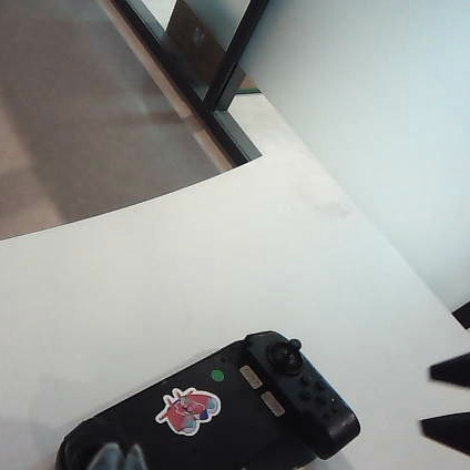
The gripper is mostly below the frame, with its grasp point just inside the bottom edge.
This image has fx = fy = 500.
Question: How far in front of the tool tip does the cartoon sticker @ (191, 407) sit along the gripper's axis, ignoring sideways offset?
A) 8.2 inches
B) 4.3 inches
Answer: A

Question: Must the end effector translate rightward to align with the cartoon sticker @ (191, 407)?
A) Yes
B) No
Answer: A

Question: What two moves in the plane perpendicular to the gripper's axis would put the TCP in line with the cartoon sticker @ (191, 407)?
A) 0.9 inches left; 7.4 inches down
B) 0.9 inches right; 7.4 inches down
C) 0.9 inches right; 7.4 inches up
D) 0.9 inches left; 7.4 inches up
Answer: B

